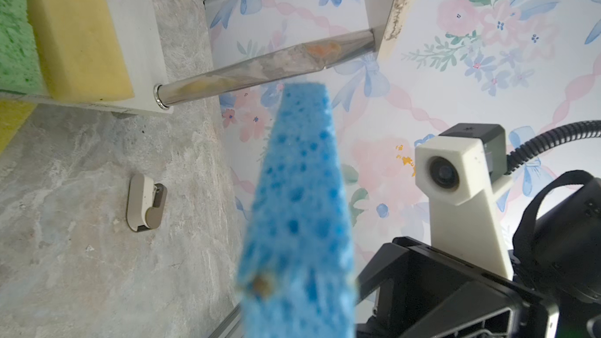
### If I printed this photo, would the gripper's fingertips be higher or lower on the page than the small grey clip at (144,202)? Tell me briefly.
In the photo, the gripper's fingertips appear lower than the small grey clip at (144,202).

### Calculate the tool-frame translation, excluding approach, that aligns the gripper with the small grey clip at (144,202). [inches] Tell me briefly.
Move 8.2 in to the left and 4.9 in down.

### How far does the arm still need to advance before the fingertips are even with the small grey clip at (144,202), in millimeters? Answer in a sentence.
Along where the gripper points, the separation between its tips and the small grey clip at (144,202) is 242 mm.

